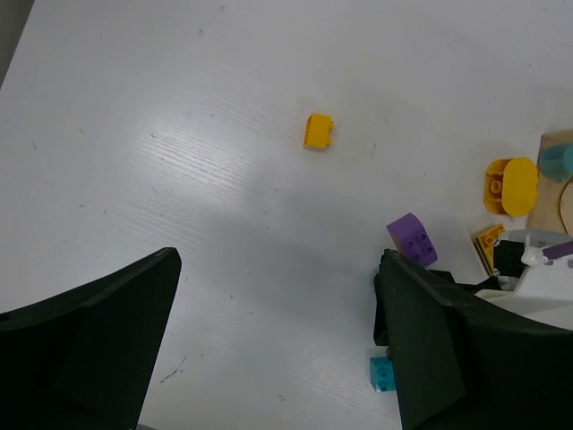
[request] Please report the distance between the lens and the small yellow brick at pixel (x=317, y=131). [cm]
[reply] 34.3
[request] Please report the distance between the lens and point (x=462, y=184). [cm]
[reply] 39.2
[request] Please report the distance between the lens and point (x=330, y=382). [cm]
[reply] 39.8
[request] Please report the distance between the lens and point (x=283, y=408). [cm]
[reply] 39.6
